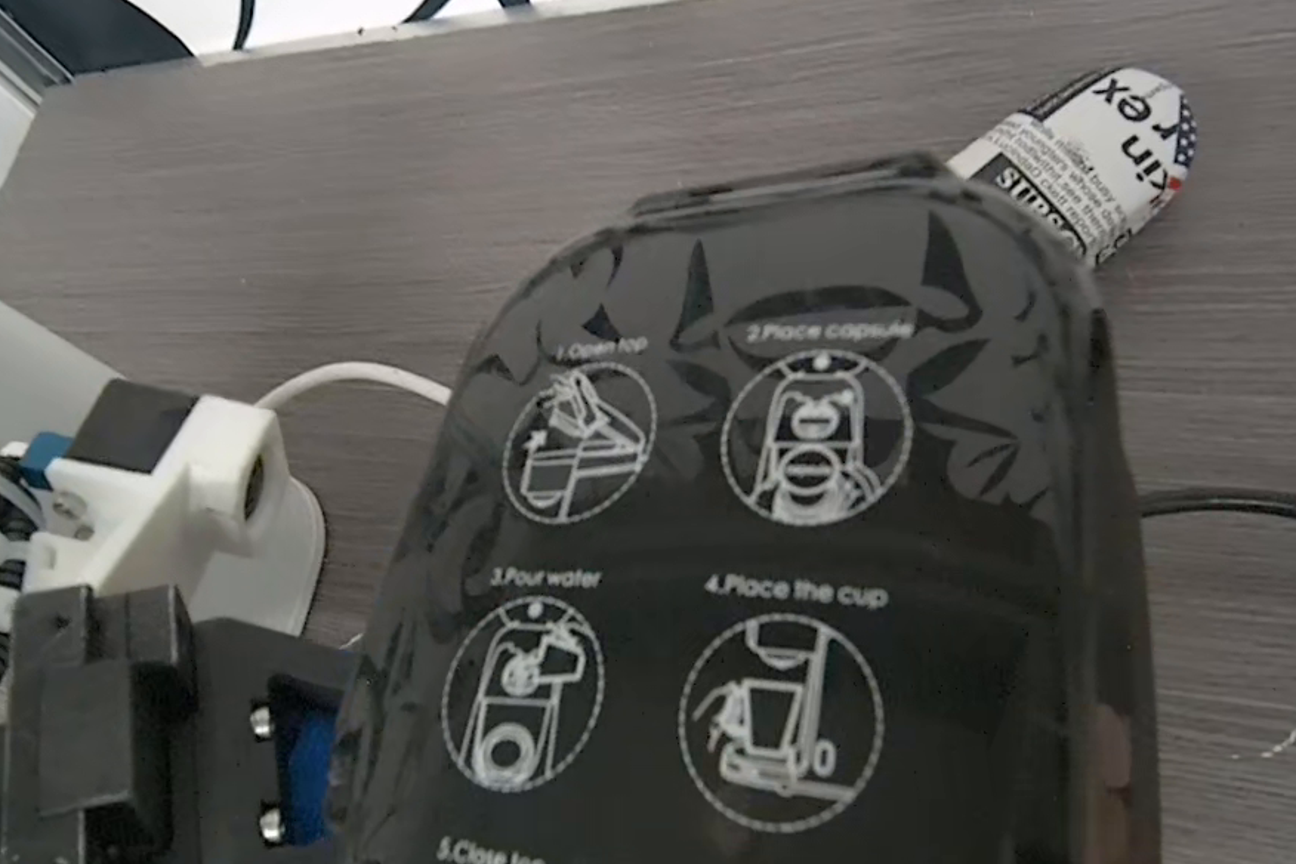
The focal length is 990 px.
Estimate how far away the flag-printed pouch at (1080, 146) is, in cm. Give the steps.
Actual size ≈ 5.8 cm
Edges: (1040, 99), (1146, 223)
Apparent size = √((1146 - 1040)² + (223 - 99)²) = 163 px
Depth = focal length × actual size / apparent size = 990 × 5.8 / 163 = 35.2 cm
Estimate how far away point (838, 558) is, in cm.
11.2
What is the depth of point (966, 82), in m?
0.423
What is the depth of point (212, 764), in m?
0.192
